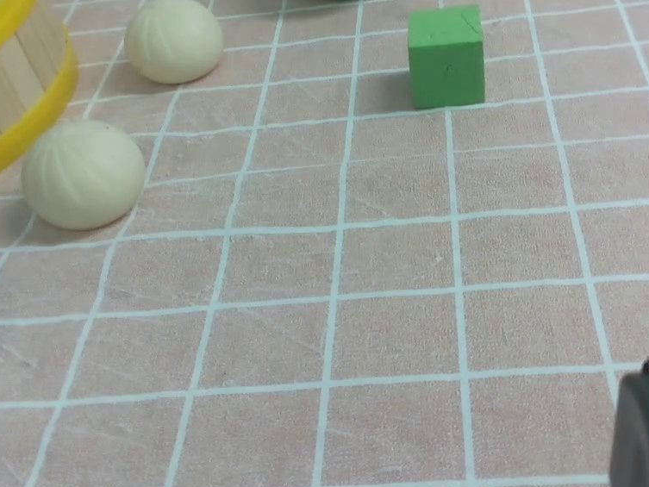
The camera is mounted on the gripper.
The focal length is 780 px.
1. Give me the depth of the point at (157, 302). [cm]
Looking through the camera, the point at (157, 302) is about 32.3 cm away.
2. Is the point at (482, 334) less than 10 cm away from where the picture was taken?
No.
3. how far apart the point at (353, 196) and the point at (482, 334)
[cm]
The vector from the point at (353, 196) to the point at (482, 334) has a length of 9.6 cm.
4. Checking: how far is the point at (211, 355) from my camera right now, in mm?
The estimated depth of the point at (211, 355) from the camera is 296 mm.
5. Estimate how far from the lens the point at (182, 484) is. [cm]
The point at (182, 484) sits 25.9 cm from the camera.
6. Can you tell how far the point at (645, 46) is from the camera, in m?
The estimated depth of the point at (645, 46) from the camera is 0.389 m.
